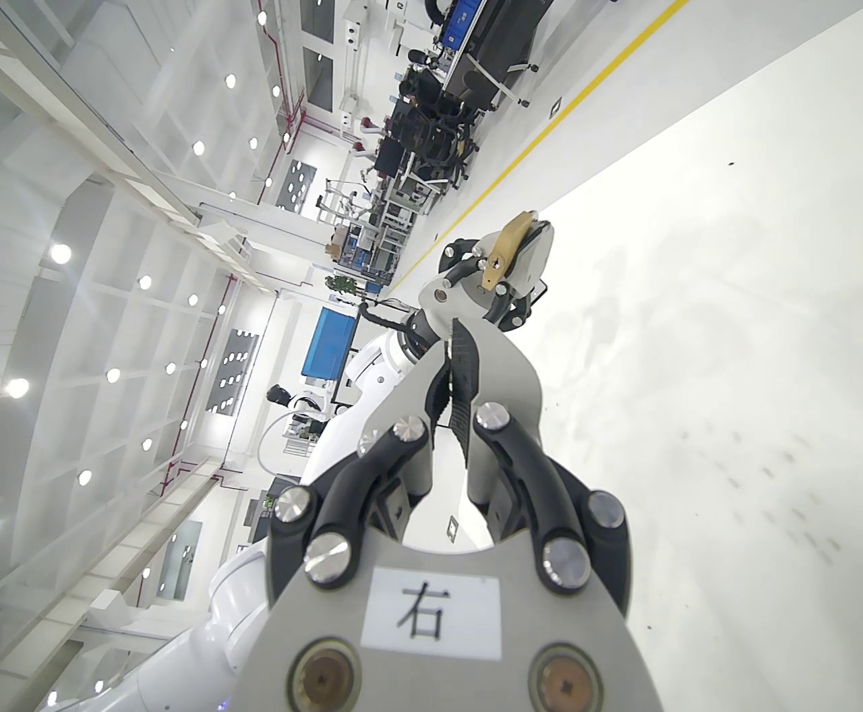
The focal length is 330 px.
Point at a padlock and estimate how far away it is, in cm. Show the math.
Pixel: (506, 246)
Edges: (484, 287), (526, 211)
Size in the image = sqrt((526 - 484)**2 + (287 - 211)**2) = 87 px
Physical size ~ 5.5 cm
Depth = focal length * physical size / size in the image = 330 * 5.5 / 87 = 20.9 cm
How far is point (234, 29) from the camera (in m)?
3.546
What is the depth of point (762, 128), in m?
0.257
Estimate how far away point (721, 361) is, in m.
0.253
